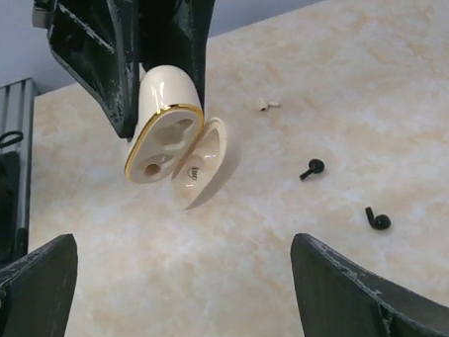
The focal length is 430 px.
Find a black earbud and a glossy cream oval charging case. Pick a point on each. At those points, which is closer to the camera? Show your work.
Black earbud: pixel (380, 221), depth: about 41.9 cm
Glossy cream oval charging case: pixel (185, 147), depth: about 17.4 cm
Depths: 17.4 < 41.9
Answer: glossy cream oval charging case
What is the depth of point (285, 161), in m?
0.510
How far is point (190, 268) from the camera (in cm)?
44.0
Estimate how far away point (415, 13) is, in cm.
65.7
